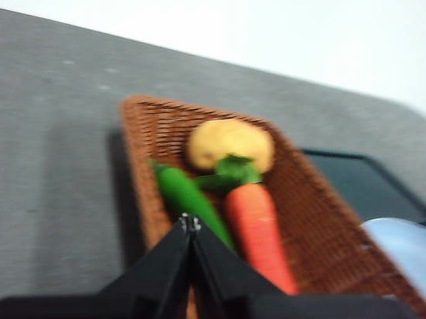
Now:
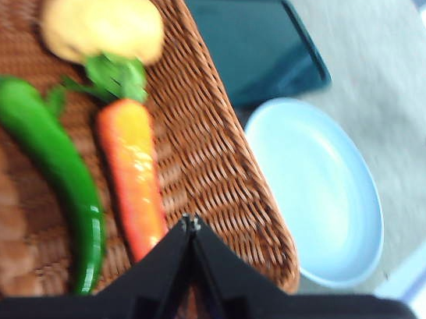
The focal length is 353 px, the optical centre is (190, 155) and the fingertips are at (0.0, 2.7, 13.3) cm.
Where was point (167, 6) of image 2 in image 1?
[275, 139]
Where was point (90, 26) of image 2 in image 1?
[221, 139]
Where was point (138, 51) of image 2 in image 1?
[255, 156]
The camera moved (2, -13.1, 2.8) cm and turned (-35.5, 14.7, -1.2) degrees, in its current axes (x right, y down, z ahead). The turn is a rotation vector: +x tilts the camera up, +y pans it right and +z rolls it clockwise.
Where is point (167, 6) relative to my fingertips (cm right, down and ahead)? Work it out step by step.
In image 1: (275, 139)
Lens distortion: small
With the camera's turn undone = (275, 139) rotated by (35.5, -14.7, 1.2) degrees = (193, -116)
Disparity in y = -116 − 6 = -122 px
Pixels from centre = -116 − 155 = -271 px
Depth = (focal length × move down − pixels from centre × move ahead) / disparity = (353 × (-13.1) − (-271) × 2.8) / (-122) = (-4624.3 − (-758.8)) / (-122) = -3865.5 / (-122) = 31.7 cm
Right of the camera = (x − centre x) × depth / focal length = (167 − 190) × 31.7 / 353 = -2.1 cm
Down from the camera = (y − centre y) × depth / focal length = (6 − 155) × 31.7 / 353 = -13.4 cm
From the fingertips = (right, down, depth) − fingertips = (-2.1, -13.4, 31.7) − (0.0, 2.7, 13.3) = (-2.1, -16.1, 18.4) cm
Between the fingers? no
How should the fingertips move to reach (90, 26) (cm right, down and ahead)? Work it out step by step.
In image 1: (221, 139)
Lens distortion: small
With the camera's turn undone = (221, 139) rotated by (35.5, -14.7, 1.2) degrees = (126, -125)
Disparity in y = -125 − 26 = -151 px
Pixels from centre = -125 − 155 = -280 px
Depth = (focal length × move down − pixels from centre × move ahead) / disparity = (353 × (-13.1) − (-280) × 2.8) / (-151) = (-4624.3 − (-784)) / (-151) = -3840.3 / (-151) = 25.4 cm
Right of the camera = (x − centre x) × depth / focal length = (90 − 190) × 25.4 / 353 = -7.2 cm
Down from the camera = (y − centre y) × depth / focal length = (26 − 155) × 25.4 / 353 = -9.3 cm
From the fingertips = (right, down, depth) − fingertips = (-7.2, -9.3, 25.4) − (0.0, 2.7, 13.3) = (-7.2, -12.0, 12.1) cm
Between the fingers? no
